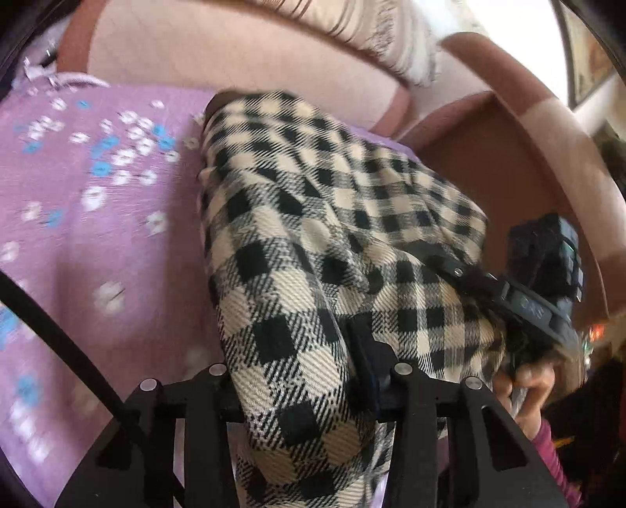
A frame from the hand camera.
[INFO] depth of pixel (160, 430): 50 millimetres
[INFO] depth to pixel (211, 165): 137 millimetres
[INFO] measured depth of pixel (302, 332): 77 millimetres
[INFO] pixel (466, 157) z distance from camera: 554 millimetres
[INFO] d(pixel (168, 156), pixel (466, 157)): 728 millimetres
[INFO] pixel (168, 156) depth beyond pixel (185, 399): 139 millimetres
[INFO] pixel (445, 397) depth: 64 millimetres
